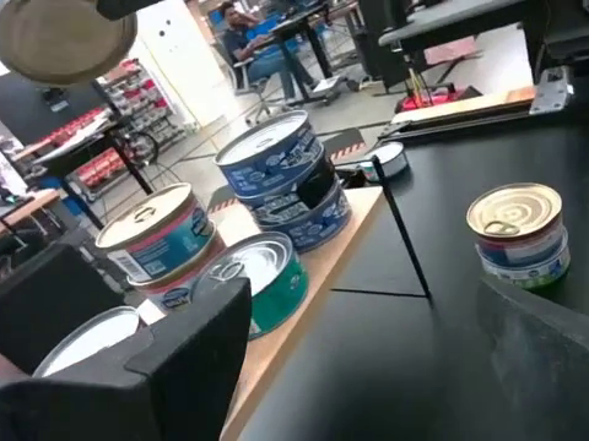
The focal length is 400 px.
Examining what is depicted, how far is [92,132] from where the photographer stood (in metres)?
2.900

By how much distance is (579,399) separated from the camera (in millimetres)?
65

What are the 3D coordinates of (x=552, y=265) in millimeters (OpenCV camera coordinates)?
(245, 43, 355)

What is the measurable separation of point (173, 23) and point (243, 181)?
5958 mm

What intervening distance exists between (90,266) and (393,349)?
2540 millimetres

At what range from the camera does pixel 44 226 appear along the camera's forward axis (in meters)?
2.706

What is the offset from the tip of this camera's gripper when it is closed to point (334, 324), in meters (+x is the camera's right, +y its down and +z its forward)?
(0.028, 0.103, 0.359)

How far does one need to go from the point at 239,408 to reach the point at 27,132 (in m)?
3.153

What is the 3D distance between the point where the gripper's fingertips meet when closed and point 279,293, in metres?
0.169

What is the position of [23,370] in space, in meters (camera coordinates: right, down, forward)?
(-1.448, 0.810, 2.242)

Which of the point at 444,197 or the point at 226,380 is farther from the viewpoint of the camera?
the point at 444,197

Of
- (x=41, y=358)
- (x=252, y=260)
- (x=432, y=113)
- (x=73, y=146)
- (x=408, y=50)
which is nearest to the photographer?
(x=252, y=260)

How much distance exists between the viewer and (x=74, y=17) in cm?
22.5

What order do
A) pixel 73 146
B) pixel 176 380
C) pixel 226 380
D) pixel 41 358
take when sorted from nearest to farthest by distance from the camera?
pixel 176 380, pixel 226 380, pixel 41 358, pixel 73 146

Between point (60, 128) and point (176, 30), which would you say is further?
point (176, 30)

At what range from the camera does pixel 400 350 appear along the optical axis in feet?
1.281

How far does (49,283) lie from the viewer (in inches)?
92.61

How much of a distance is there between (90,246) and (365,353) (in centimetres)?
277.6

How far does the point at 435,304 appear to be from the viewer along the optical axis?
418mm

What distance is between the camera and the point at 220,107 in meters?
5.884

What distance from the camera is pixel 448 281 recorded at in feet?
1.425

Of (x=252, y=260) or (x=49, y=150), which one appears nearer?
(x=252, y=260)

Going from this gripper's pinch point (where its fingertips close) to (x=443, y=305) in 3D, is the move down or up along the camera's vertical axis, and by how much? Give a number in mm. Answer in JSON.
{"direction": "down", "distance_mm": 71}

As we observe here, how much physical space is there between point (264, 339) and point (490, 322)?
197 millimetres

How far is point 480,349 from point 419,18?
37.20 inches

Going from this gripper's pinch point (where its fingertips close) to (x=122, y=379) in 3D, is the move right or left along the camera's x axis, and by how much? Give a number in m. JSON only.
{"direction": "left", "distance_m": 0.044}

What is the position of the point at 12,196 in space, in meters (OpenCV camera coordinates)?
(-1.841, -0.156, 2.757)
